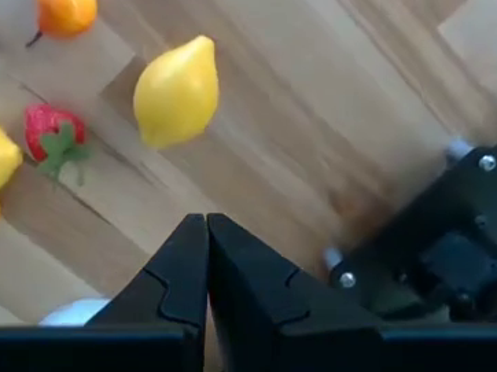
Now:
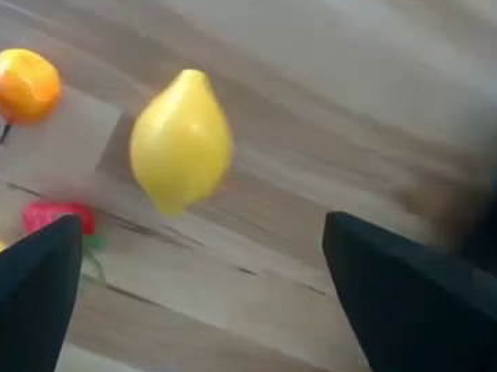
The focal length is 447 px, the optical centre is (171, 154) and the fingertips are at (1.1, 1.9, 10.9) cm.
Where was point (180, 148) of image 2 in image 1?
[178, 97]
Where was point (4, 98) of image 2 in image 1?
[49, 10]
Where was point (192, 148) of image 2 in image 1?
[188, 101]
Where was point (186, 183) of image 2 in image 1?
[173, 127]
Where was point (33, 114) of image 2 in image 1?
[67, 31]
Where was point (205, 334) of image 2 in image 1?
[138, 259]
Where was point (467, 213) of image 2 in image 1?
[374, 222]
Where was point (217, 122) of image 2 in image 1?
[214, 86]
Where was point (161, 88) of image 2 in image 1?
[176, 44]
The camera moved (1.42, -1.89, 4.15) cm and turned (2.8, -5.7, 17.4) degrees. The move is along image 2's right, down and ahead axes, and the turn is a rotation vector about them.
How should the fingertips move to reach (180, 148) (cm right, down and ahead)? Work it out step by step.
Same point in image 1: (178, 97)
Lens distortion: small
With the camera's turn undone = (178, 97) rotated by (-2.8, 5.7, -17.4) degrees = (208, 112)
Shift in y = 112 - 148 = -36 px
Pixels from centre = 112 - 154 = -42 px
Depth = (focal length · move down - pixels from centre · move ahead) / shift = (447 · (-1.89) - (-42) · 4.15) / (-36) = (-844.83 - (-174.3)) / (-36) = -670.53 / (-36) = 18.6 cm
Right of the camera = (x - centre x) · depth / focal length = (180 - 171) · 18.6 / 447 = 0.4 cm
Down from the camera = (y - centre y) · depth / focal length = (148 - 154) · 18.6 / 447 = -0.2 cm
Offset = (right, down, depth) - fingertips = (0.4, -0.2, 18.6) - (1.1, 1.9, 10.9) = (-0.7, -2.1, 7.7) cm
Between the fingers? no
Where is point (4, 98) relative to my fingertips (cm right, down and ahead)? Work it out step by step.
Same point in image 1: (49, 10)
Lens distortion: small
With the camera's turn undone = (49, 10) rotated by (-2.8, 5.7, -17.4) degrees = (64, 71)
Shift in x = 64 - 4 = 60 px
Pixels from centre = 64 - 171 = -107 px
Depth = (focal length · move right - pixels from centre · move ahead) / shift = (447 · 1.42 - (-107) · 4.15) / 60 = (634.74 - (-444.05)) / 60 = 1078.79 / 60 = 18.0 cm
Right of the camera = (x - centre x) · depth / focal length = (4 - 171) · 18.0 / 447 = -6.7 cm
Down from the camera = (y - centre y) · depth / focal length = (98 - 154) · 18.0 / 447 = -2.3 cm
Offset = (right, down, depth) - fingertips = (-6.7, -2.3, 18.0) - (1.1, 1.9, 10.9) = (-7.8, -4.2, 7.1) cm
Between the fingers? no
